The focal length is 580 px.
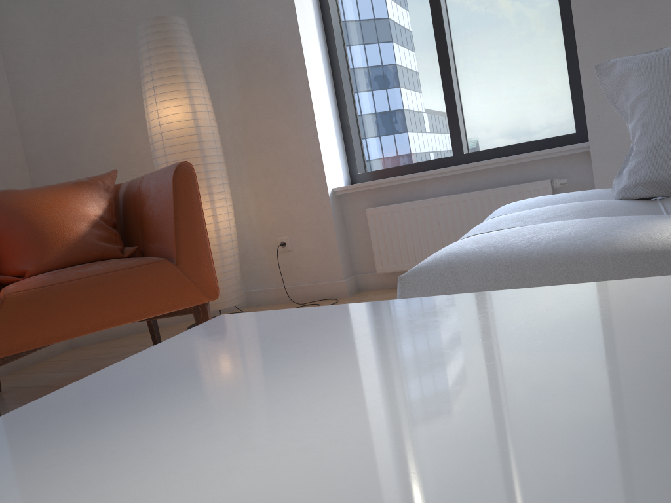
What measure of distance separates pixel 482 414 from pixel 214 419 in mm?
185

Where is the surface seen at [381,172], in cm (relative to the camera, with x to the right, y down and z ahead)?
(26, -46, 335)

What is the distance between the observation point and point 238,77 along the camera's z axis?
324 centimetres

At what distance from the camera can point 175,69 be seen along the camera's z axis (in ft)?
9.12

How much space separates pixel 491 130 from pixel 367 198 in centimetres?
78

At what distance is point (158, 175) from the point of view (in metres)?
2.27

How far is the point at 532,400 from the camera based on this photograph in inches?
13.5

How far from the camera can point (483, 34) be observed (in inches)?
123

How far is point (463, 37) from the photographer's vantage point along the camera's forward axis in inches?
125

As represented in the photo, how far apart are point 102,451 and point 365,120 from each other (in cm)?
323

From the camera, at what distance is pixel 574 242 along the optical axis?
1.04 metres

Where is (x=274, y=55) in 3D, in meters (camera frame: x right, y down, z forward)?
(-0.33, -1.05, 3.13)

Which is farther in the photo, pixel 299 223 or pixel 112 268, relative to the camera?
pixel 299 223

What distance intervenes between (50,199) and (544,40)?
248cm

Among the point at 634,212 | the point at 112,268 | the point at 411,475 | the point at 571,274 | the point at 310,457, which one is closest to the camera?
the point at 411,475

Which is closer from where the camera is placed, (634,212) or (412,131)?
(634,212)

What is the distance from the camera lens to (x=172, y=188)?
2.13m

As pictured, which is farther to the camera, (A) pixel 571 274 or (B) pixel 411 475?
(A) pixel 571 274

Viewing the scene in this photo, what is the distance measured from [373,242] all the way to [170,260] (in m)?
1.26

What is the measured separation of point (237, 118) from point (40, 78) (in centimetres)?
103

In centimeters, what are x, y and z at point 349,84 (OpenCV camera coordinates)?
(8, -99, 345)

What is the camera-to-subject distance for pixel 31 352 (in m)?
2.02

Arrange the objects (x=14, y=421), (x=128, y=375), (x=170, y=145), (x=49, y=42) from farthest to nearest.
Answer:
(x=49, y=42)
(x=170, y=145)
(x=128, y=375)
(x=14, y=421)
